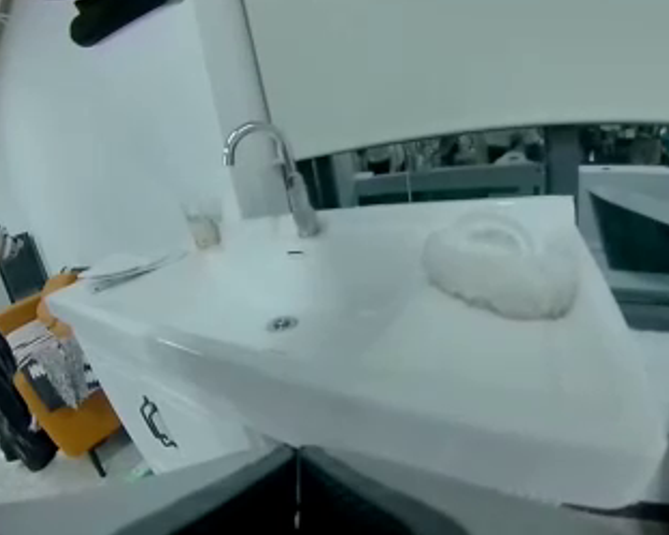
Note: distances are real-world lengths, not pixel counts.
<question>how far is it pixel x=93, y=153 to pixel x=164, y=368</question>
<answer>The distance is about 136.6 cm.</answer>
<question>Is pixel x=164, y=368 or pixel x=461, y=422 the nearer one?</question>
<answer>pixel x=461, y=422</answer>
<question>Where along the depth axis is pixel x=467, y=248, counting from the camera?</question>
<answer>Maybe 34.6 cm.</answer>
